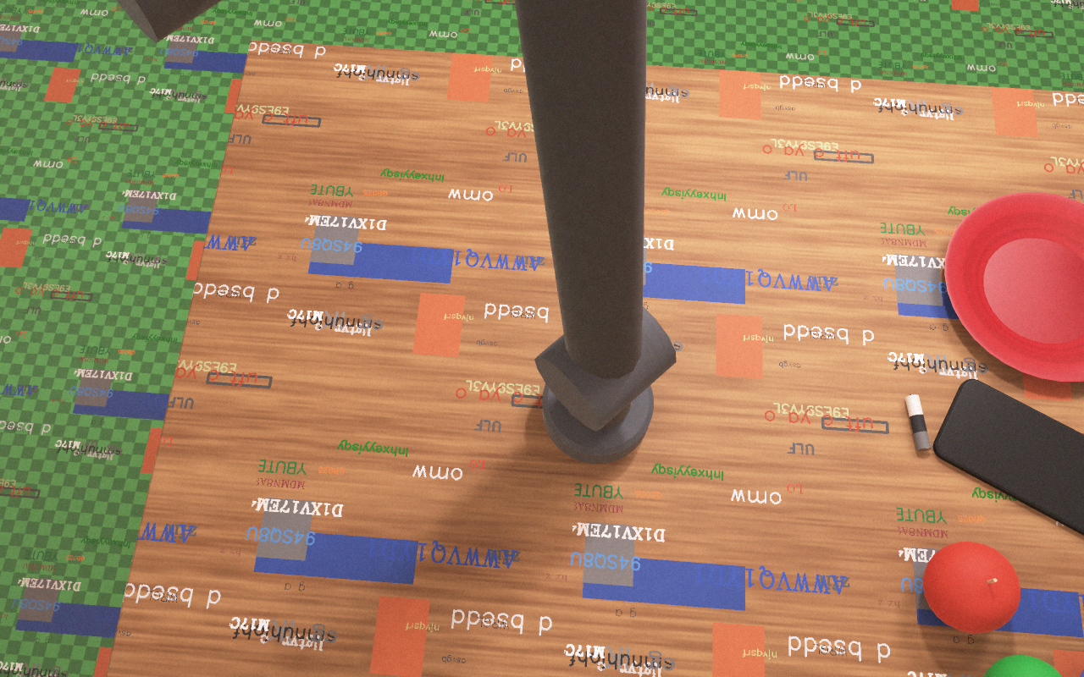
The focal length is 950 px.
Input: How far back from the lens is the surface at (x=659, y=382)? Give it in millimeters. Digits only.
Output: 772
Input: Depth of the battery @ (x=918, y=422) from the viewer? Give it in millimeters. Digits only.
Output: 749
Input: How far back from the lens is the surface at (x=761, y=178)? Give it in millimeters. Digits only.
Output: 840
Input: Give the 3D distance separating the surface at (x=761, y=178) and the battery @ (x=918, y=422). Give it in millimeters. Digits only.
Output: 248
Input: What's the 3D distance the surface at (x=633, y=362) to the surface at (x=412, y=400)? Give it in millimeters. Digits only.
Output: 228
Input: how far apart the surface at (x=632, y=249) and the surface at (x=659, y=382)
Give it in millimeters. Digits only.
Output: 299
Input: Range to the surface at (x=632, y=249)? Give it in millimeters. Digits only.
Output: 488
